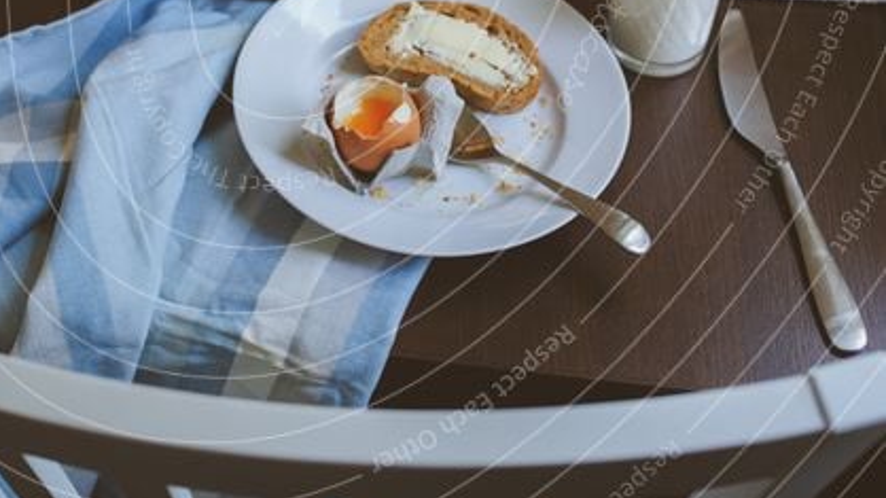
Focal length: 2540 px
(1) Estimate the camera's range to the white plate at (463, 193).
A: 0.73 m B: 1.32 m
Solution: B
(2) Estimate how far from the lens the blue and white checked cloth at (140, 198) is.
A: 1.32 m B: 10.56 m C: 5.28 m D: 2.64 m
Solution: A
